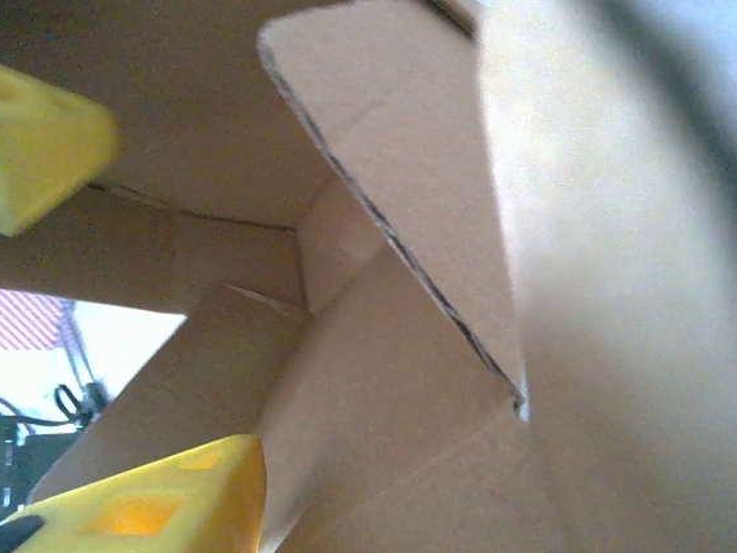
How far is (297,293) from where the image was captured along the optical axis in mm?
252

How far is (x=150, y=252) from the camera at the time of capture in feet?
0.705

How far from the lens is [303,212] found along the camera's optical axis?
0.855 ft

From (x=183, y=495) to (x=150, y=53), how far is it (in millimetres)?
151

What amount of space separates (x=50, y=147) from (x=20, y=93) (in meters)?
0.014

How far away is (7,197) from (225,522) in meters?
0.100

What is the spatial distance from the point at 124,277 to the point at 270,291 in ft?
0.217

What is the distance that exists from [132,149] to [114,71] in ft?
0.115

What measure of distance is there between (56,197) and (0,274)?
5.4cm

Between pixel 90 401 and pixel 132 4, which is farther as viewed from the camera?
pixel 90 401

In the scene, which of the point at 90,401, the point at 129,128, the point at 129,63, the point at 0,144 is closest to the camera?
the point at 0,144

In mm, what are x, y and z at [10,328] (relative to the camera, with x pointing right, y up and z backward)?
(-475, -69, -671)

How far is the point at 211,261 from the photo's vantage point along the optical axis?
23.5 centimetres

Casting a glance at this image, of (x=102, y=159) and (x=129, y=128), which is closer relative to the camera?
(x=102, y=159)

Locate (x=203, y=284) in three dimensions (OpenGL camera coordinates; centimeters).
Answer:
(-7.4, -0.4, -22.8)

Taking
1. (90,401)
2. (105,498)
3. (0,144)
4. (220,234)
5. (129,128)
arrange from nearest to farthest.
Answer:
(105,498)
(0,144)
(129,128)
(220,234)
(90,401)

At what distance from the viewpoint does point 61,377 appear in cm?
64.3

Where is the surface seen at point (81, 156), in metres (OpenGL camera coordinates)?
(-0.078, 0.032, -0.136)

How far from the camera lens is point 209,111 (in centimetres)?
19.4

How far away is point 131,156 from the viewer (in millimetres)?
198

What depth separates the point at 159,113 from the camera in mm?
187

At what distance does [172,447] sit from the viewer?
18.3cm

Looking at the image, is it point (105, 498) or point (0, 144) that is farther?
point (0, 144)
